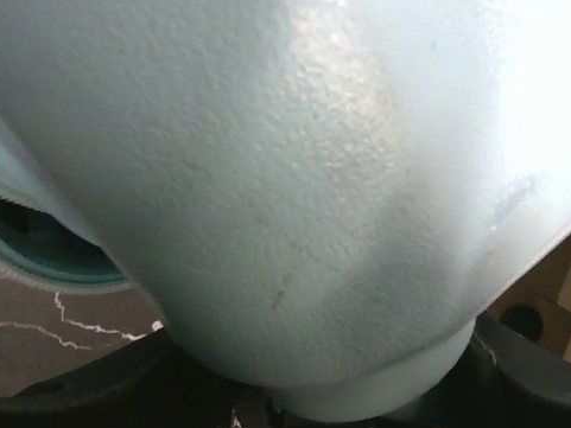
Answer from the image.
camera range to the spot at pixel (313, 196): 71 millimetres
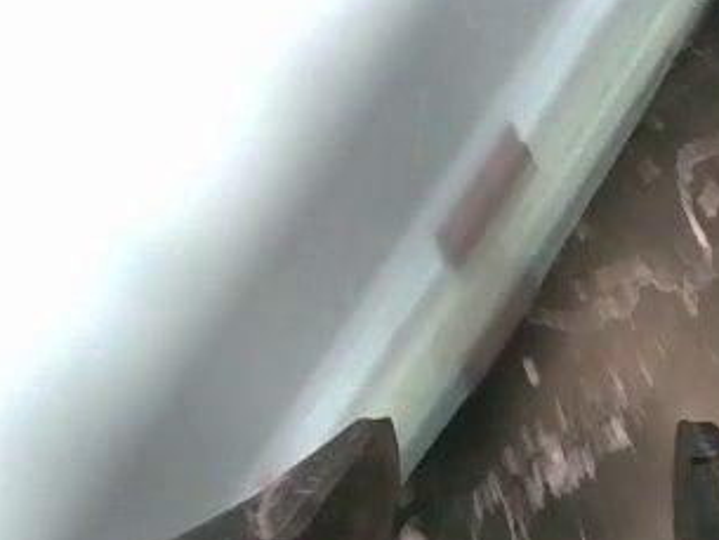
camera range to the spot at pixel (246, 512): 109 millimetres
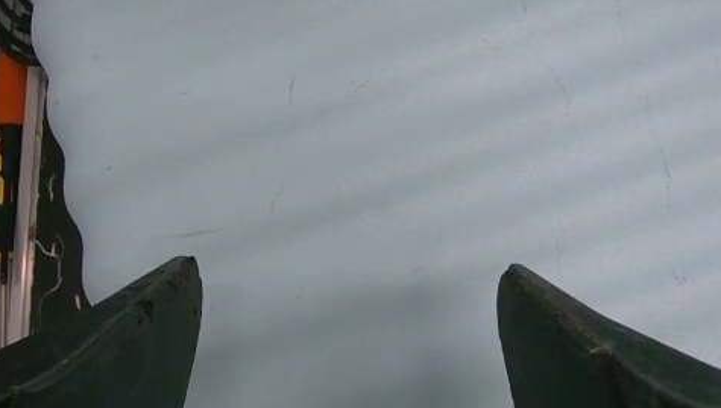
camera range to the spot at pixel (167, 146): 194 millimetres
